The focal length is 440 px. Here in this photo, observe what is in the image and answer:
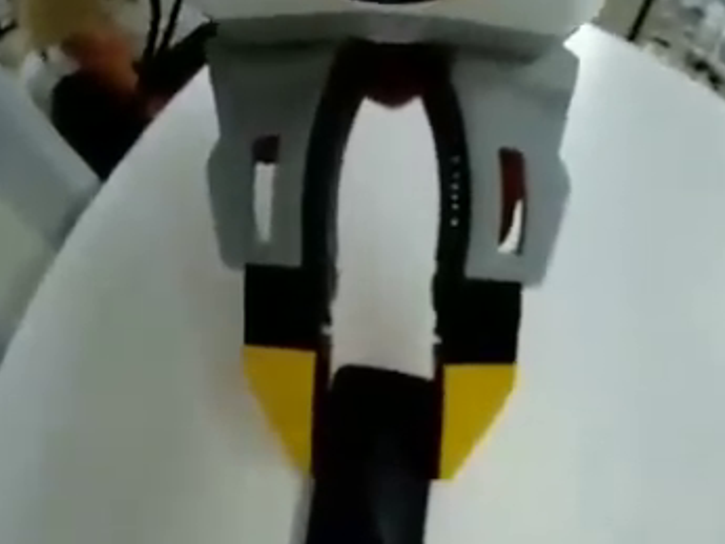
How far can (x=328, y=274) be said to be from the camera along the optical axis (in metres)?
0.124

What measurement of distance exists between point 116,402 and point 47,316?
0.065 metres

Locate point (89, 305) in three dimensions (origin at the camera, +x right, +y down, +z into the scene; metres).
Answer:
(-0.123, 0.008, 0.175)

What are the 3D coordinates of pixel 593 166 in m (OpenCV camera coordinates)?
(0.151, -0.079, 0.265)

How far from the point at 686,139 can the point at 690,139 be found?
1.0 cm

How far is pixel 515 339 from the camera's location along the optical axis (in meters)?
0.113

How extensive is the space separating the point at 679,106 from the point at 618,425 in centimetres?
42.6

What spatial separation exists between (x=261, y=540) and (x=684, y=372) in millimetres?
210

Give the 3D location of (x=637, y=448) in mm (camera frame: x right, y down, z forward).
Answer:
(120, 67, 154)

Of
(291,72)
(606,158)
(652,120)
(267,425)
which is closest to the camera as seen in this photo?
(291,72)

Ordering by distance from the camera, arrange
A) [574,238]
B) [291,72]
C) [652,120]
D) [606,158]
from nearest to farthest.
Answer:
[291,72]
[574,238]
[606,158]
[652,120]

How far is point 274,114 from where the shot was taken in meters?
0.105

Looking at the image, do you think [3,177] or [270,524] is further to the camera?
[3,177]

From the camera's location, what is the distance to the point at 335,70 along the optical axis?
10.2cm

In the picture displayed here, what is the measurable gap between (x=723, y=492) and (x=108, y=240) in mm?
329

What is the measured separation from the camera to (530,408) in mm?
161

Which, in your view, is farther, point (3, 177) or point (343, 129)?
point (3, 177)

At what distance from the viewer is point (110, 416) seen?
145 millimetres

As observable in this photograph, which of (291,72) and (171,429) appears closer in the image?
(291,72)

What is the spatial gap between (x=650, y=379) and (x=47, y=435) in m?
0.268

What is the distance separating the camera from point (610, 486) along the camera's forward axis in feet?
0.470

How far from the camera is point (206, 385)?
0.156 m

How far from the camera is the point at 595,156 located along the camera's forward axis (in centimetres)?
27.4
